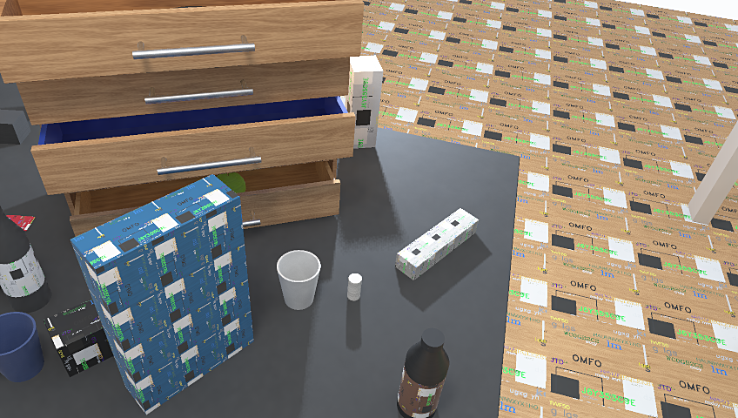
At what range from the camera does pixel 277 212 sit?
1095mm

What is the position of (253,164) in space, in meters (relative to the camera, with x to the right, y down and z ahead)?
(-0.187, -0.073, 0.929)

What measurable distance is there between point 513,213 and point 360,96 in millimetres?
415

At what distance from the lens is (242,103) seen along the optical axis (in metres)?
0.902

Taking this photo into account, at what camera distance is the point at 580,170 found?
293.6cm

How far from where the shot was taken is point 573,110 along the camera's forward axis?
11.121ft

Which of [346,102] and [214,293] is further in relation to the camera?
[346,102]

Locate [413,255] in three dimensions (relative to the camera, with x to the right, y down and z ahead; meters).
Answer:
(0.082, 0.085, 1.041)

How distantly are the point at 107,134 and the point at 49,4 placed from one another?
224mm

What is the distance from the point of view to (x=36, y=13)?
2.722 ft

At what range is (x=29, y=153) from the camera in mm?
1233

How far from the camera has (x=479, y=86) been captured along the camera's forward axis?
11.535 ft

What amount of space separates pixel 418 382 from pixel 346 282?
0.297 meters

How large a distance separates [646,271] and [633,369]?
21.30 inches

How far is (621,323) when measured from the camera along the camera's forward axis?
219.7 cm

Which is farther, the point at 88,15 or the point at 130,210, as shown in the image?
the point at 130,210

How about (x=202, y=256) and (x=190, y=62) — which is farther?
(x=190, y=62)
